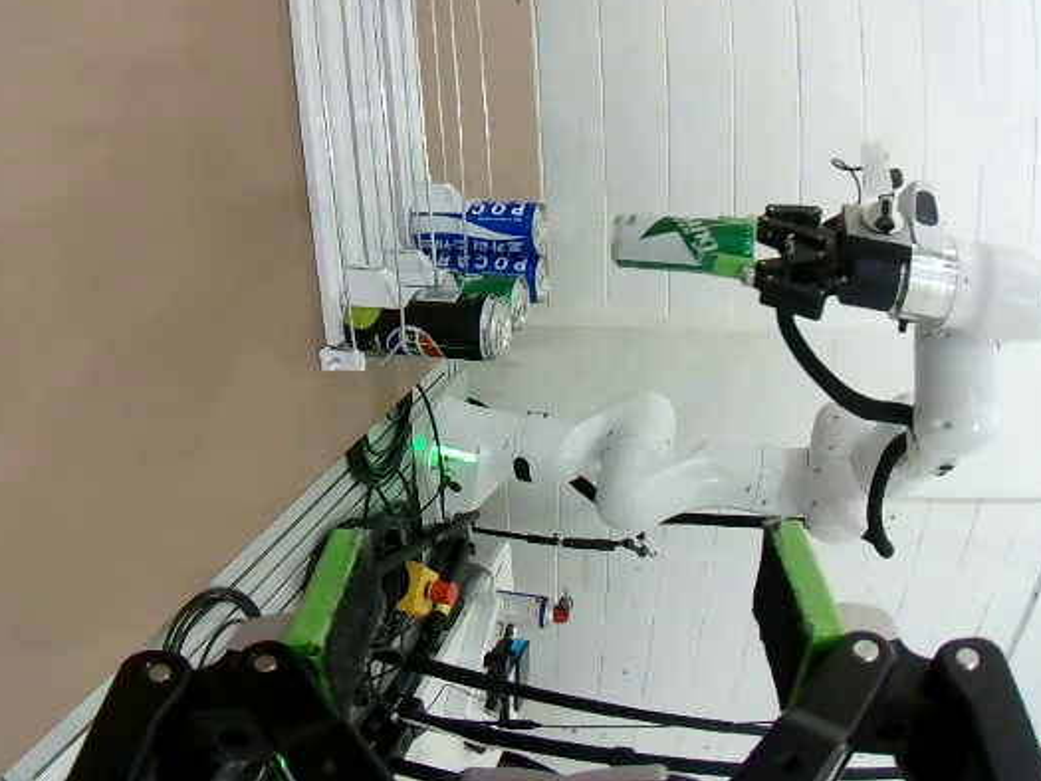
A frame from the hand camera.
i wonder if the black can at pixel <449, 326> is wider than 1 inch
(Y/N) Y
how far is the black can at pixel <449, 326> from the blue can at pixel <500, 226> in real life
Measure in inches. 6.9 inches
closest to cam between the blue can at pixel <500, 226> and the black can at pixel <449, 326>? the black can
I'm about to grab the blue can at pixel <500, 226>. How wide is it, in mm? 53 millimeters
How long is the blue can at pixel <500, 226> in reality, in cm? 13.7 centimeters
